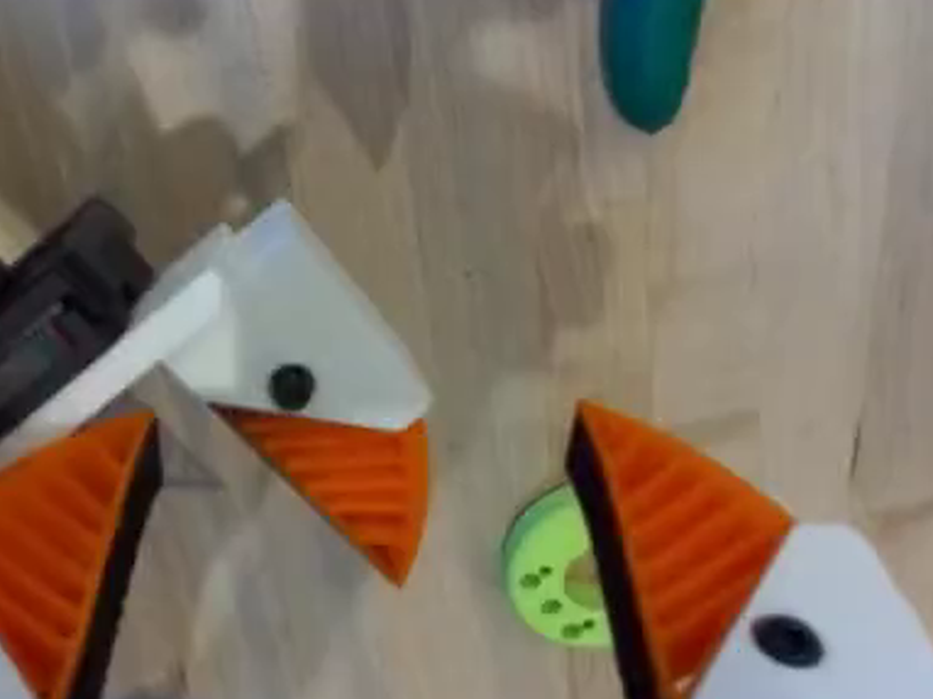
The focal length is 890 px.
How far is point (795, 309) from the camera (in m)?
0.369
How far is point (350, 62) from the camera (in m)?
0.327
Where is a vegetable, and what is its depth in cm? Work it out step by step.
Position in the image: (653, 47)
Edge pixels: (602, 61), (689, 61)
Span in the image = 689 - 602 = 87 px
Real span ~ 2.9 cm
Depth = focal length * real span / span in the image = 890 * 2.9 / 87 = 29.7 cm
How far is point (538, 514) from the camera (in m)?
0.405
